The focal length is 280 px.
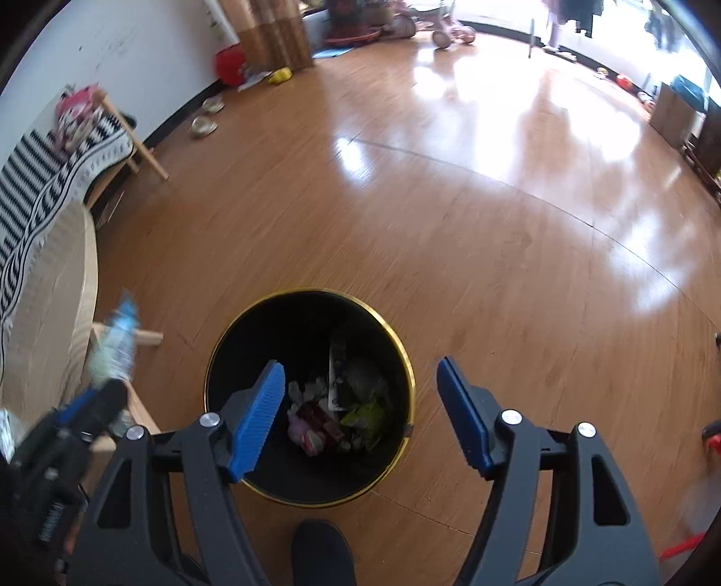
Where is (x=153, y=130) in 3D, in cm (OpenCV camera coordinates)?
(-147.0, -116.5, 127.2)

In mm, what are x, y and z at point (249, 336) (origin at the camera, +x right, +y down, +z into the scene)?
(-146, 54, 337)

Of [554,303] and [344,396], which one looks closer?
[344,396]

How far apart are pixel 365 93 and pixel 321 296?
1.11 m

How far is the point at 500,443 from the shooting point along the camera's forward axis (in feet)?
0.21

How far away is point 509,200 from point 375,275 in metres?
0.41

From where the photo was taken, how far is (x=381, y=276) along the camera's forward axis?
0.59 m

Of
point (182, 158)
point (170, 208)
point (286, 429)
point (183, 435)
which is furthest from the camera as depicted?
point (182, 158)

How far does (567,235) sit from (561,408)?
1.393 ft

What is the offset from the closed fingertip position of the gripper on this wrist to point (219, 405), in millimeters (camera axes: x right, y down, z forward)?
(-177, 100, 161)

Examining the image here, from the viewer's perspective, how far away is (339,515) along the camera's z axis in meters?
0.40

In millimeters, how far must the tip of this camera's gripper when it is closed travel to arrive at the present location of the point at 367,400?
328

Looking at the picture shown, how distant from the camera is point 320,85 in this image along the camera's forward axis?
1105mm

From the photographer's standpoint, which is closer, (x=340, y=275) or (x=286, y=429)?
(x=286, y=429)

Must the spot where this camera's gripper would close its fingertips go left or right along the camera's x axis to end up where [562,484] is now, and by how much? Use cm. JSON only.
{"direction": "right", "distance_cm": 5.9}

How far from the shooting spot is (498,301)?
0.52 m

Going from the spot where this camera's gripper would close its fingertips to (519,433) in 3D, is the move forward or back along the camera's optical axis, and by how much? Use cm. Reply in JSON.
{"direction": "back", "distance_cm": 6.7}

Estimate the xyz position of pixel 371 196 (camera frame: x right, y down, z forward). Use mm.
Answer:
(25, -259, 694)

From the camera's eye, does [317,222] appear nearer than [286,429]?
No

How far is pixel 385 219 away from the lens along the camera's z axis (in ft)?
2.15

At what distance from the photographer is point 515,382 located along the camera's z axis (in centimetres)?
44.9

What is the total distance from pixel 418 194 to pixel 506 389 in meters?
0.51

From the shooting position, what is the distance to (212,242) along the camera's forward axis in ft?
2.42

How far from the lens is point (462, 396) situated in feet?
0.28

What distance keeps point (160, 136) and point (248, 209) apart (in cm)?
152.2

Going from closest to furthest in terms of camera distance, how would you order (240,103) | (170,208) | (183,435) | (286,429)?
(183,435) < (286,429) < (170,208) < (240,103)

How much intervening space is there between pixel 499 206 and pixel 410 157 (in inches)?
11.88
